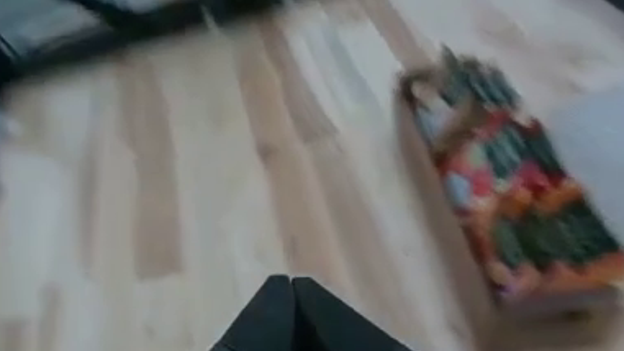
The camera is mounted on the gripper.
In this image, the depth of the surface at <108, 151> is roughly 57.7 cm.
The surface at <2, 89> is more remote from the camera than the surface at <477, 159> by 29.4 cm.
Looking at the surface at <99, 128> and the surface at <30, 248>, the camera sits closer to the surface at <30, 248>.
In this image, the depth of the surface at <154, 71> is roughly 68.0 cm.
